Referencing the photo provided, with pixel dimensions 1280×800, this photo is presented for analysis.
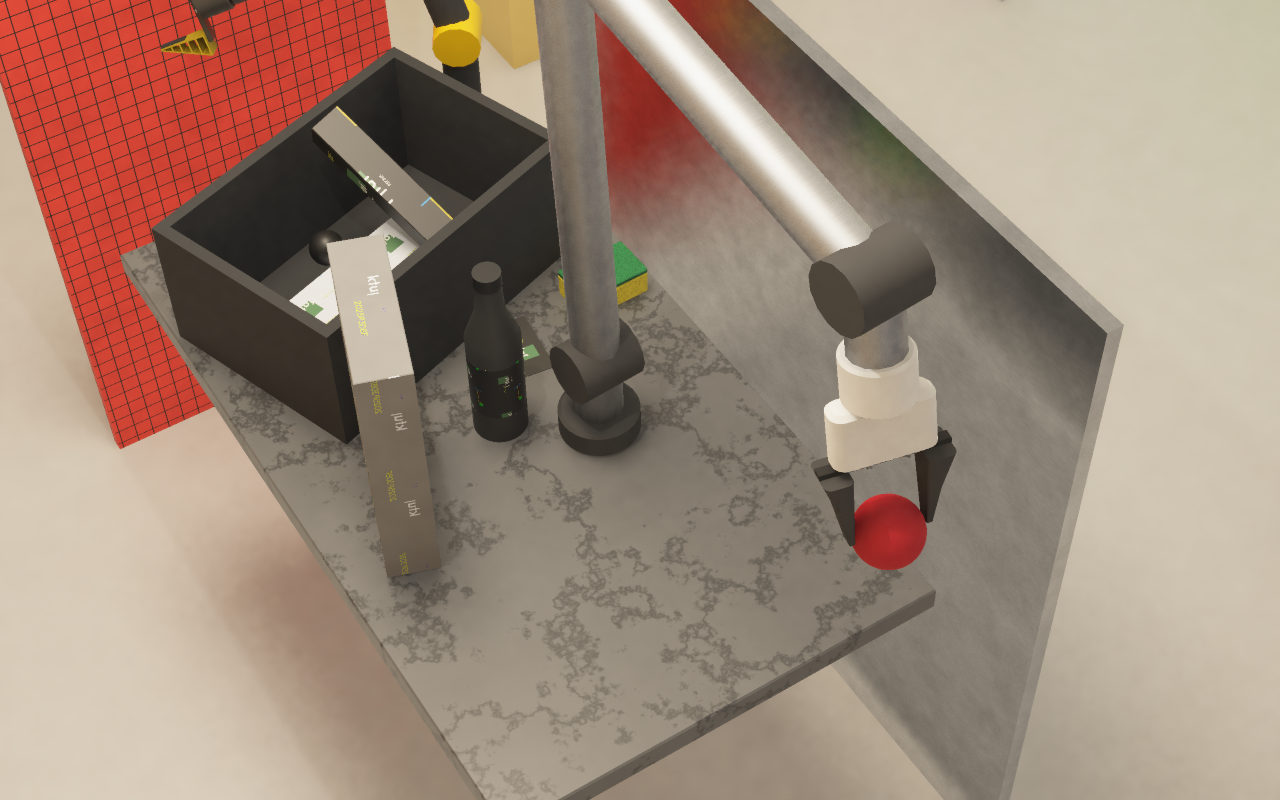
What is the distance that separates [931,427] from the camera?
172.2cm

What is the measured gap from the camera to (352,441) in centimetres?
223.6

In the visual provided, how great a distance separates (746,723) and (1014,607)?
1.935 feet

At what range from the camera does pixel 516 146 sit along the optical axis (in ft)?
7.689

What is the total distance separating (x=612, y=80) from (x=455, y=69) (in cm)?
26.9

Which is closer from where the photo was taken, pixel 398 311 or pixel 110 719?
pixel 398 311

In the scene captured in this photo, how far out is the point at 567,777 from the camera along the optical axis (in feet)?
6.433

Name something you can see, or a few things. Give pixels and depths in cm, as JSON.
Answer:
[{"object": "box", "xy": [385, 403], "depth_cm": 191.8}, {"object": "bottle", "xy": [494, 360], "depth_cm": 213.3}]

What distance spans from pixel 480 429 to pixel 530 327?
16.7 cm

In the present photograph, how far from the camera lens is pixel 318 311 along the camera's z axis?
2237mm

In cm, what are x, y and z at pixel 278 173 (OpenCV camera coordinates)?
(-40.5, -25.4, 232.1)

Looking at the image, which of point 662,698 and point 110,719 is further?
point 110,719

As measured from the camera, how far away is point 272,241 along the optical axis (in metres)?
2.372

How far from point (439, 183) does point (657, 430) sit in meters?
0.468

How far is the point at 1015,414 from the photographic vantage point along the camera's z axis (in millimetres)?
2127

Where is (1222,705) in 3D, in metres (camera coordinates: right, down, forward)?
(0.788, 0.413, 2.799)

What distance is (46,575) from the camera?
296.6 centimetres

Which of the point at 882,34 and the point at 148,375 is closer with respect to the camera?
the point at 148,375
